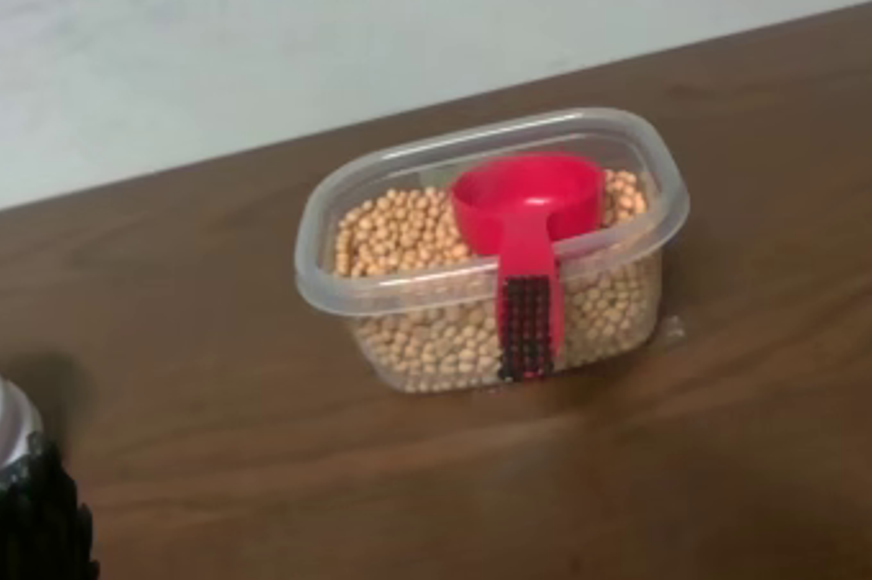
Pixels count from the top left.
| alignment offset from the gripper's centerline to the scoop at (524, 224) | Right 0.7 inches, then down 2.3 inches |
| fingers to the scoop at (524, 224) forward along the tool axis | 8.3 inches |
